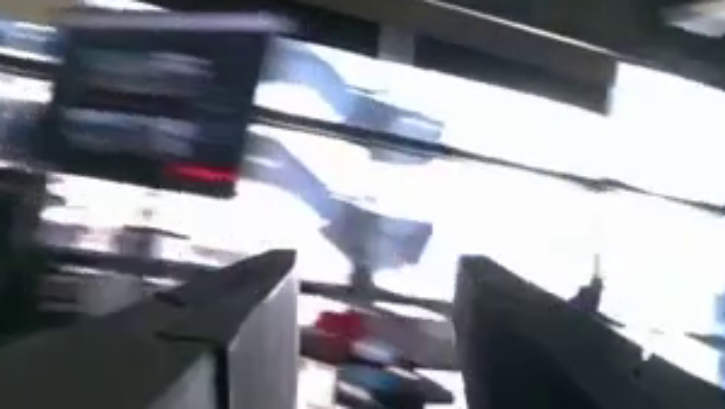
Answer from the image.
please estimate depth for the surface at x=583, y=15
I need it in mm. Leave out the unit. 3498
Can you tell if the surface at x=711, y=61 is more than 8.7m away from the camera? no
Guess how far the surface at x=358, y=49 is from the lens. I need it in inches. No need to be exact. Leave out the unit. 128
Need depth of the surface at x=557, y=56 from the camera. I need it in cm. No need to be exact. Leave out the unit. 356
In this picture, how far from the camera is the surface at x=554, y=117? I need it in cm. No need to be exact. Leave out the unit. 358
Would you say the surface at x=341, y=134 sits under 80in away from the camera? no
